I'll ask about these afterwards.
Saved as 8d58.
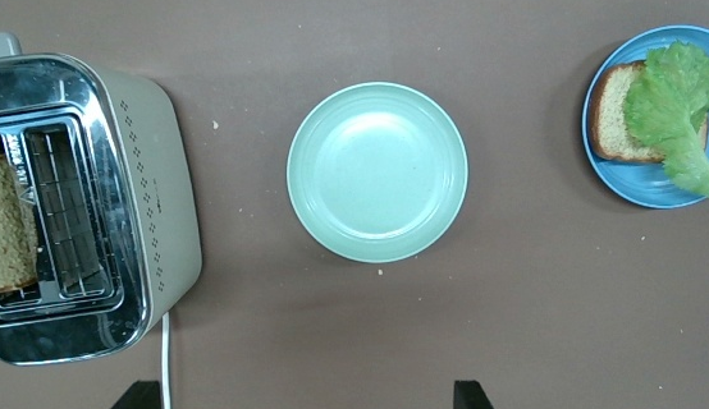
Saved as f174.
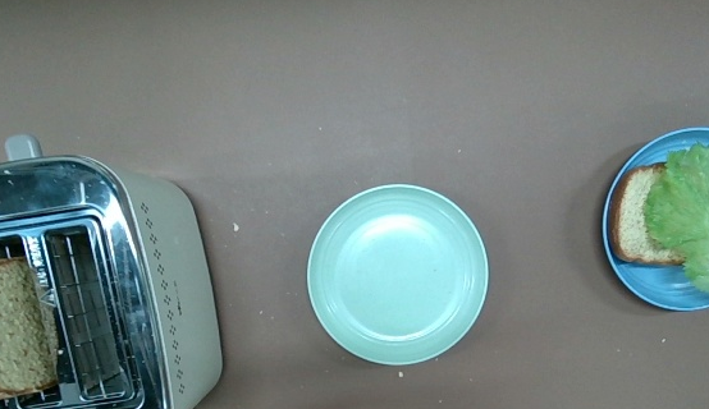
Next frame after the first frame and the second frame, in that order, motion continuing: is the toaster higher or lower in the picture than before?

lower

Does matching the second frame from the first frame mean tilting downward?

no

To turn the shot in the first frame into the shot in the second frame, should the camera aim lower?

no

